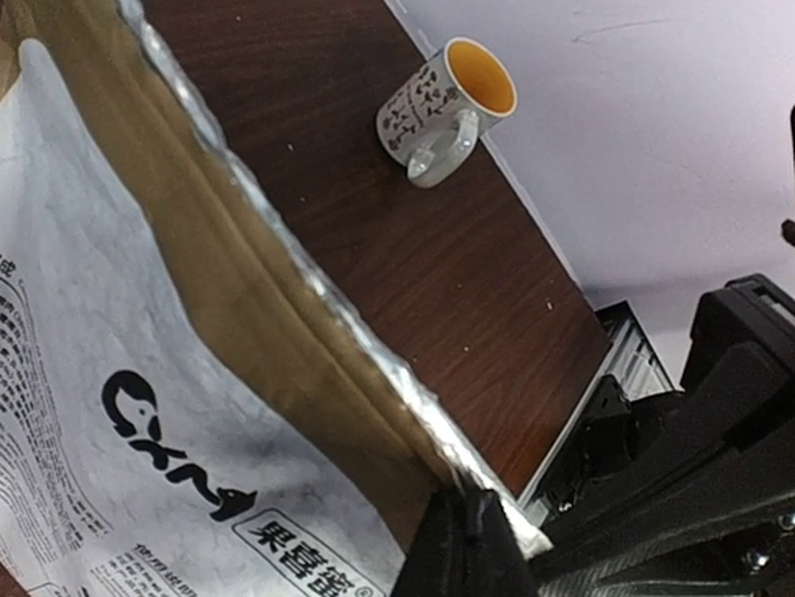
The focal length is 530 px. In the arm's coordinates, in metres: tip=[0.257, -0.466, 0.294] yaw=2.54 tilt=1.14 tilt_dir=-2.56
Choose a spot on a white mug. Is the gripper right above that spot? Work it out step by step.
White mug: pixel (430, 127)
Where the gripper would land: (184, 505)
Offset right in the picture ≈ 0.124 m
Offset up in the picture ≈ 0.334 m
Picture right, in the arm's axes = (cos(yaw), sin(yaw)) = (cos(2.54), sin(2.54)) = (-0.824, 0.566)
Picture up, in the arm's axes = (-sin(yaw), cos(yaw)) = (-0.566, -0.824)
Move = offset right · picture right + offset up · picture up = 0.124 · (-0.824, 0.566) + 0.334 · (-0.566, -0.824) = (-0.291, -0.205) m
New position = tip + move = (0.257, -0.466) + (-0.291, -0.205) = (-0.034, -0.671) m
Distance to move = √((-0.291)² + (-0.205)²) = 0.356 m
Lined up (within 0.02 m)? 0.356 ≥ 0.02, so no
